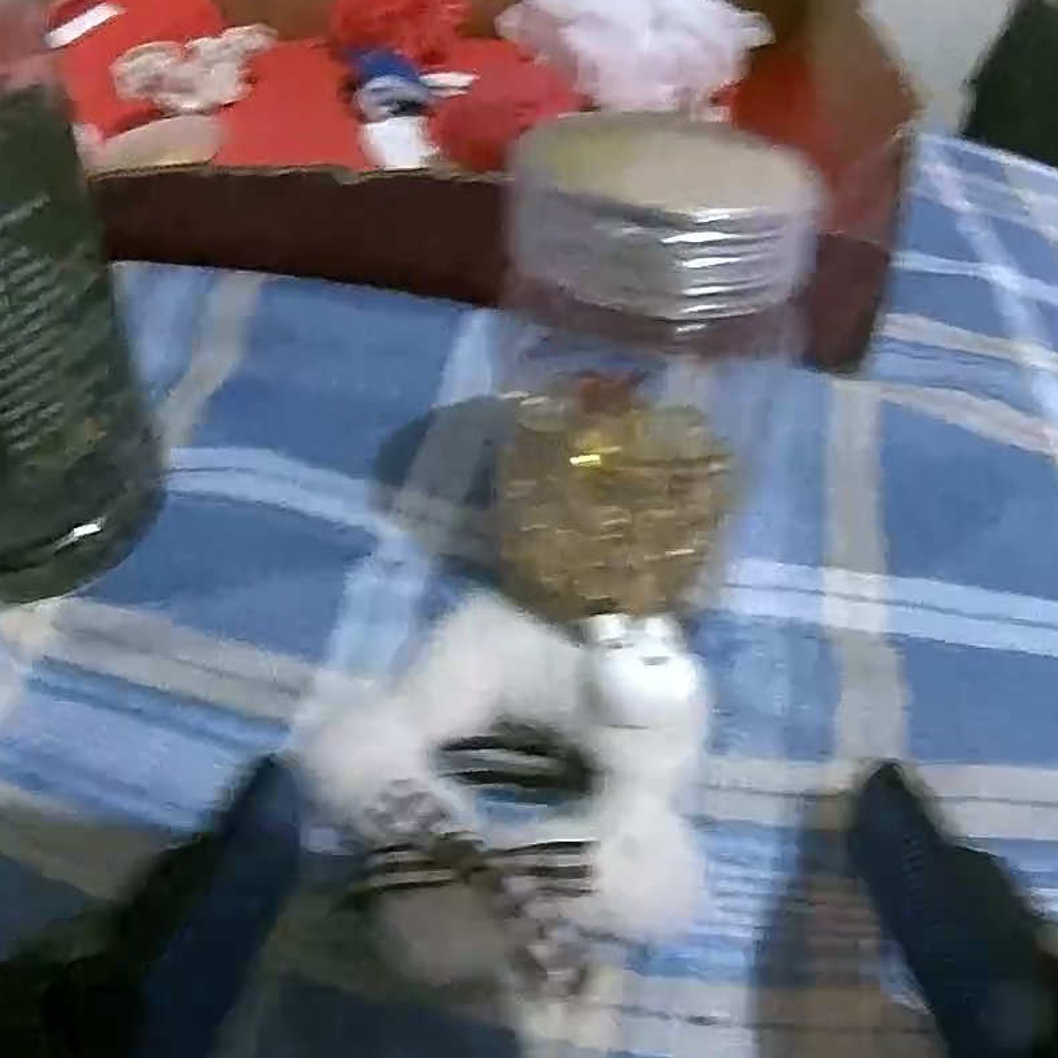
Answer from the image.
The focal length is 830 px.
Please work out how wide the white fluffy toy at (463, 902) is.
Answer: Close to 5.2 centimeters.
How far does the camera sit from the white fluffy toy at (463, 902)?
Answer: Approximately 10.1 centimeters.
